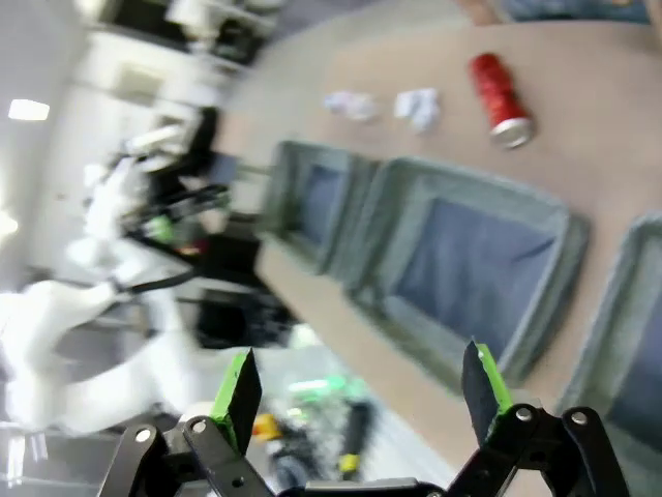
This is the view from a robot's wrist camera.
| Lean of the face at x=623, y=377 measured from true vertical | 86 degrees |
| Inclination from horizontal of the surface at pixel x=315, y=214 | 1 degree |
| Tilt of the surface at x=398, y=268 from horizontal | 19 degrees |
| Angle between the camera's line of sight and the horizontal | 34 degrees |
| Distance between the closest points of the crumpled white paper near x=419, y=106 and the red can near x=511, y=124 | 114 millimetres |
